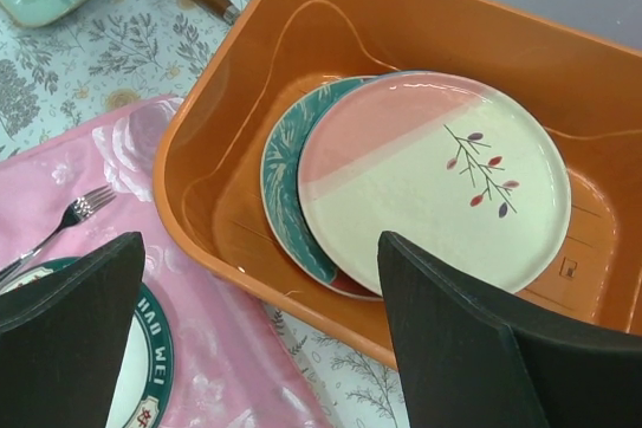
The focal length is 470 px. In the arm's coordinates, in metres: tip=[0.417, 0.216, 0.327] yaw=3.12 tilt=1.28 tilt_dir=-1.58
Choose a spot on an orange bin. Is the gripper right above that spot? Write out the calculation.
Orange bin: pixel (338, 15)
Going straight down, the gripper lands at: (270, 307)
Offset right in the image ≈ 0.060 m
Offset up in the image ≈ 0.265 m
Image right, in the arm's axes = (cos(yaw), sin(yaw)) = (cos(3.12), sin(3.12)) = (-1.000, 0.022)
Image up, in the arm's axes = (-sin(yaw), cos(yaw)) = (-0.022, -1.000)
Move = offset right · image right + offset up · image up = 0.060 · (-1.000, 0.022) + 0.265 · (-0.022, -1.000) = (-0.066, -0.264) m
Goal = tip + move = (0.417, 0.216) + (-0.066, -0.264) = (0.351, -0.048) m
Distance to move = √((-0.066)² + (-0.264)²) = 0.272 m
Lined up (within 0.02 m)? 0.272 ≥ 0.02, so no
